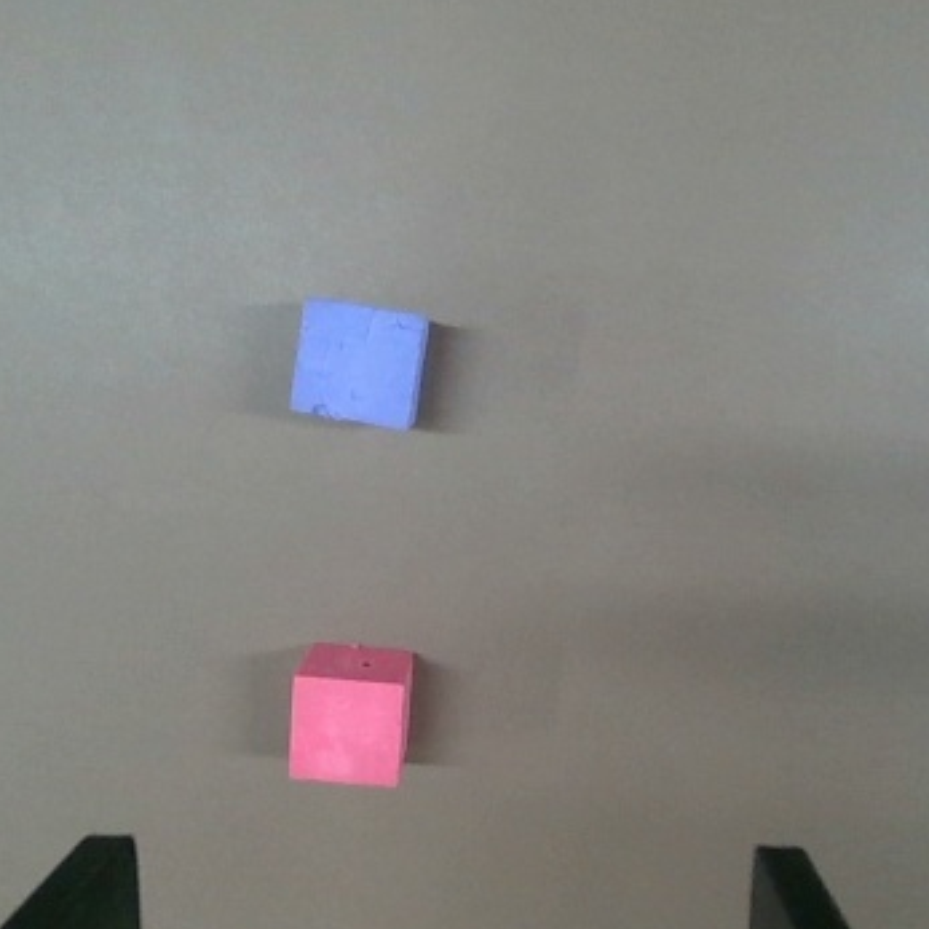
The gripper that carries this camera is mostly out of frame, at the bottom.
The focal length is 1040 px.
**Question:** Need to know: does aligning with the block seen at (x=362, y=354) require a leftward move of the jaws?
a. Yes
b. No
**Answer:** a. Yes

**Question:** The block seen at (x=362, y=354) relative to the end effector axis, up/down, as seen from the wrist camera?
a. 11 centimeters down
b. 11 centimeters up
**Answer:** b. 11 centimeters up

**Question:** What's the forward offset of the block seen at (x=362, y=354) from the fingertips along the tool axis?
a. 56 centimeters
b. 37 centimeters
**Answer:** b. 37 centimeters

